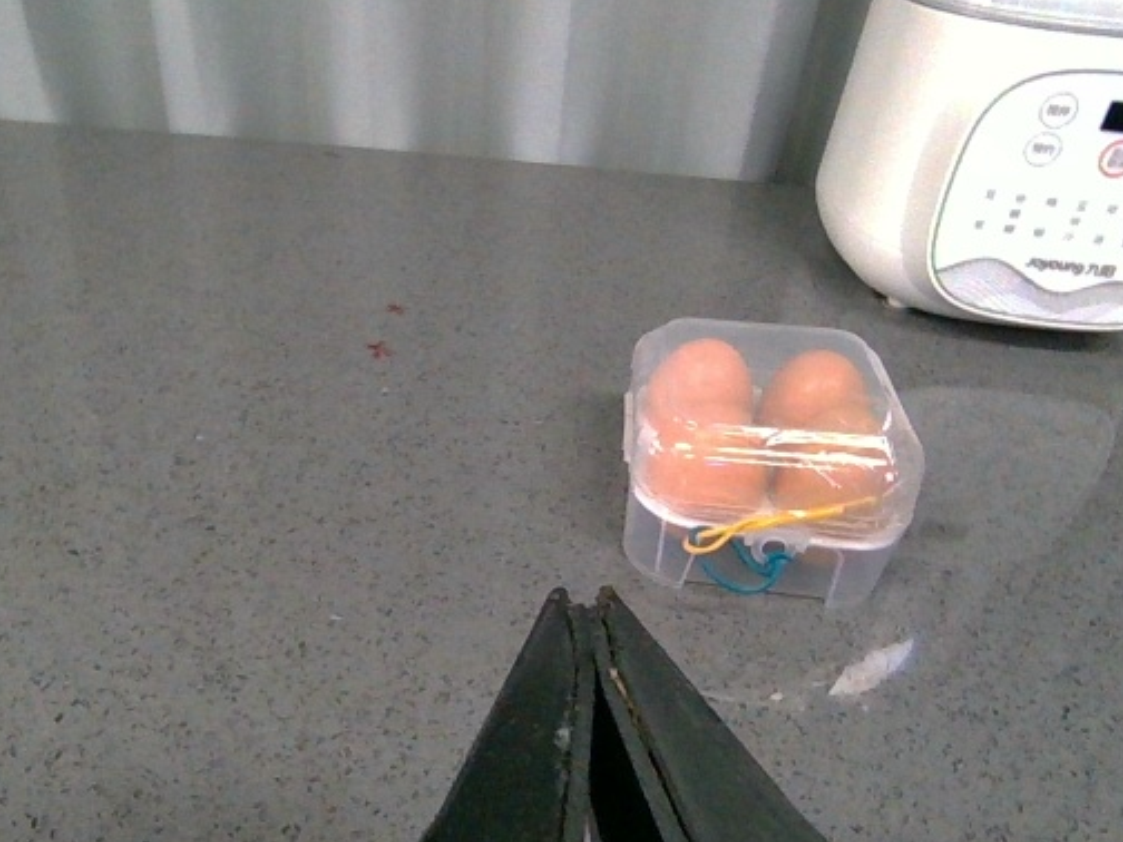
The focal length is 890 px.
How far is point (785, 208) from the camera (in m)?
0.685
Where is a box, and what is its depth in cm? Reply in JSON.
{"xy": [774, 459], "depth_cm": 30.1}
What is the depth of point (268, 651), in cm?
28.8
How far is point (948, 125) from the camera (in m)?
0.454
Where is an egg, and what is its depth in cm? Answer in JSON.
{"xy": [818, 382], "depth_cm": 33.9}
